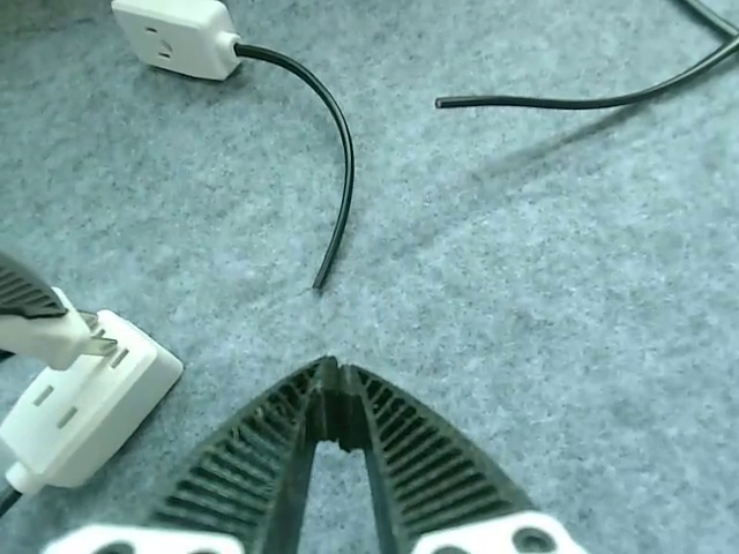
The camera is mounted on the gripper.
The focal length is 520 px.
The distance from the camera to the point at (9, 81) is 10.7 inches.
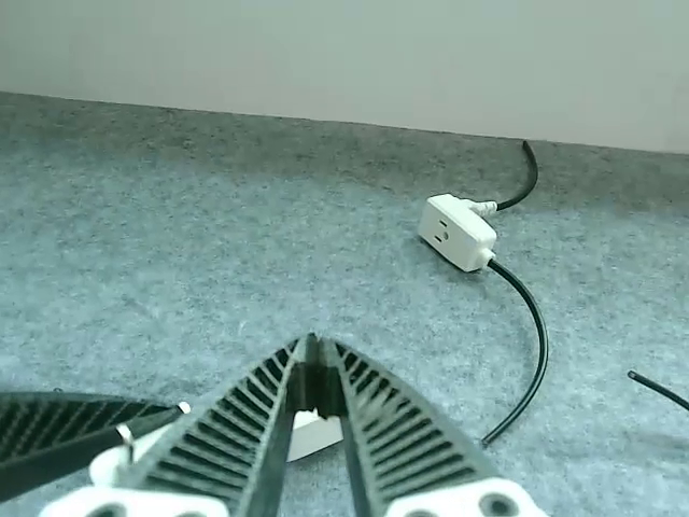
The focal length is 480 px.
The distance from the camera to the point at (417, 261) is 12.8 inches.
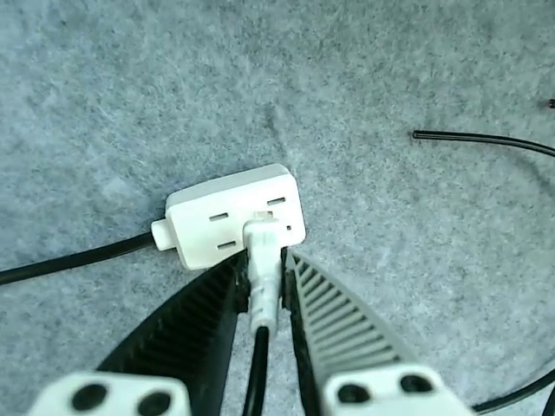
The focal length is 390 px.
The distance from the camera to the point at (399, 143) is 6.8 inches.
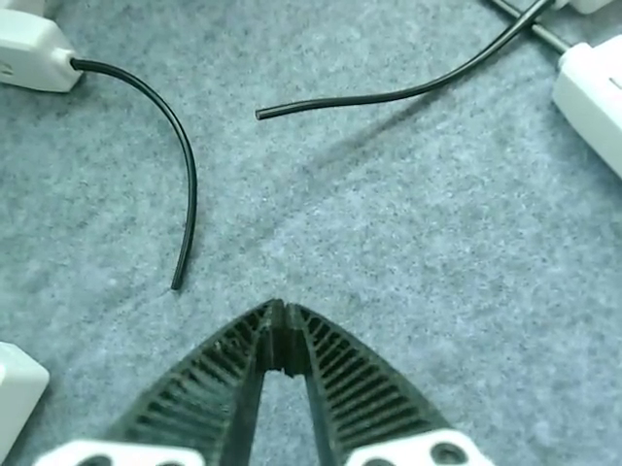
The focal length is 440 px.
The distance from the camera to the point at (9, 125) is 9.1 inches.
